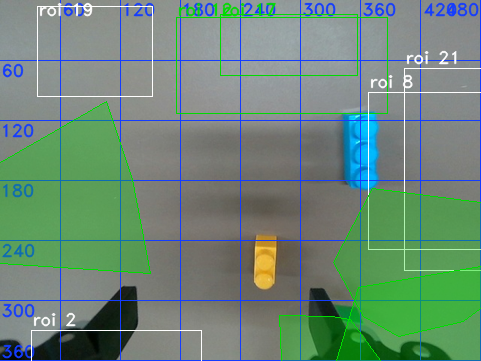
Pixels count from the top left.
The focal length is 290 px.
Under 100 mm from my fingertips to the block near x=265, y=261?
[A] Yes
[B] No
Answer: B
